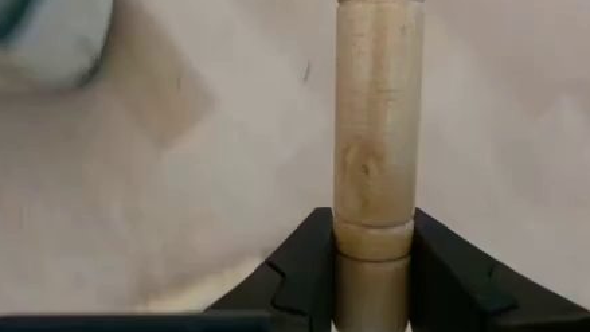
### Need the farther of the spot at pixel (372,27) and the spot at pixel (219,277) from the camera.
the spot at pixel (219,277)

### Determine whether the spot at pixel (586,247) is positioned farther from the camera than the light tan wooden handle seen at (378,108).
yes

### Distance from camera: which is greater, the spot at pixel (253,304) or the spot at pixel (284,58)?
the spot at pixel (284,58)

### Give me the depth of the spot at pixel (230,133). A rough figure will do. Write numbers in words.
twenty-seven centimetres

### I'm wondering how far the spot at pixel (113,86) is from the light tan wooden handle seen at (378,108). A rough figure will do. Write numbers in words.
twenty-three centimetres

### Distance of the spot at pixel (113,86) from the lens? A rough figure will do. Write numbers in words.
twenty-seven centimetres

